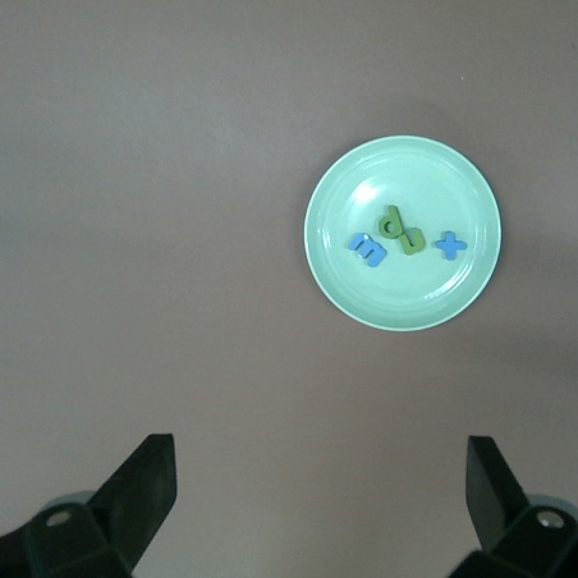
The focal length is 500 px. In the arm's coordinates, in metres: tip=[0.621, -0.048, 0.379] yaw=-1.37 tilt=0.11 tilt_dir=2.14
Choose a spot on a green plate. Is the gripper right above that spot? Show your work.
Green plate: pixel (361, 297)
Going straight down, the gripper lands at: (377, 289)
Gap right in the image ~ -0.018 m
Gap up in the image ~ -0.008 m
Image right, in the arm's axes = (cos(yaw), sin(yaw)) = (cos(-1.37), sin(-1.37)) = (0.199, -0.980)
Image up, in the arm's axes = (-sin(yaw), cos(yaw)) = (0.980, 0.199)
Move = gap right * image right + gap up * image up = -0.018 * (0.199, -0.980) + (-0.008) * (0.980, 0.199) = (-0.011, 0.016) m
New position = tip + move = (0.621, -0.048) + (-0.011, 0.016) = (0.610, -0.032) m
Distance to move = sqrt((-0.011)**2 + 0.016**2) = 0.019 m
Lined up (within 0.02 m)? 0.019 < 0.02, so yes
